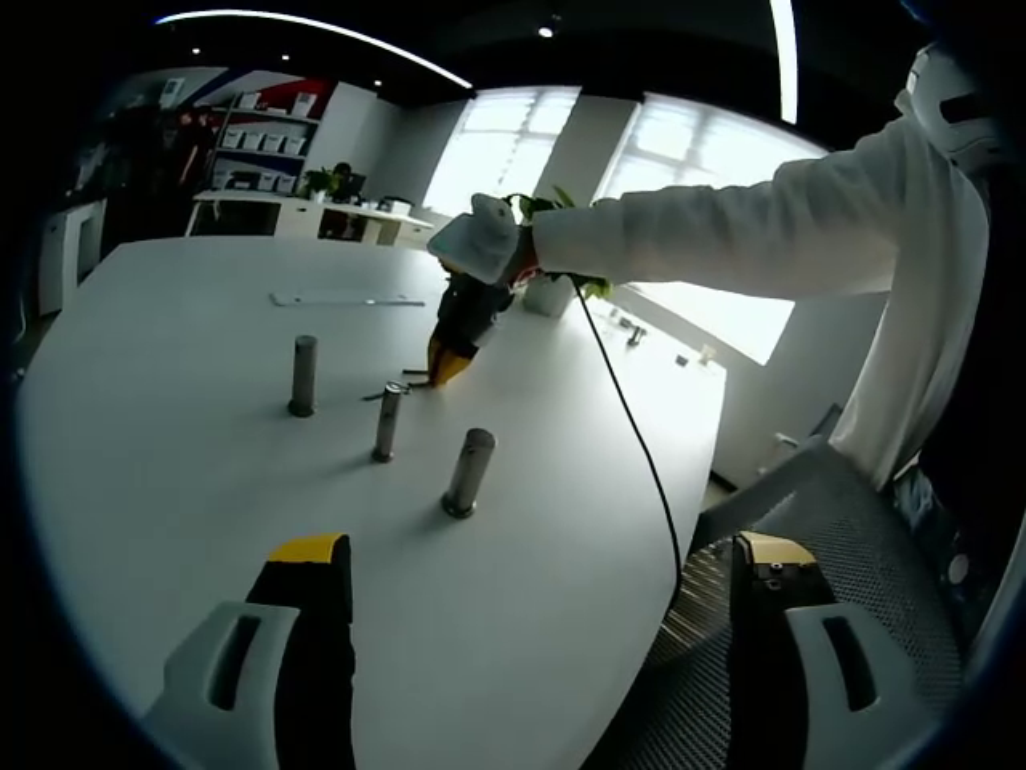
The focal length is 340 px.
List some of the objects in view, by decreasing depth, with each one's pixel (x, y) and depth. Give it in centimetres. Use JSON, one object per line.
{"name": "green potted plant", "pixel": [319, 183], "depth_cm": 223.4}
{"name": "white cabinet", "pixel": [297, 218], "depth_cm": 197.2}
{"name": "green potted plant", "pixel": [550, 295], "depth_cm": 89.1}
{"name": "metal cylinder", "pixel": [302, 403], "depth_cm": 23.2}
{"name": "metal cylinder", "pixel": [393, 393], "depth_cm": 21.4}
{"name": "metal cylinder", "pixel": [478, 448], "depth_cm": 20.1}

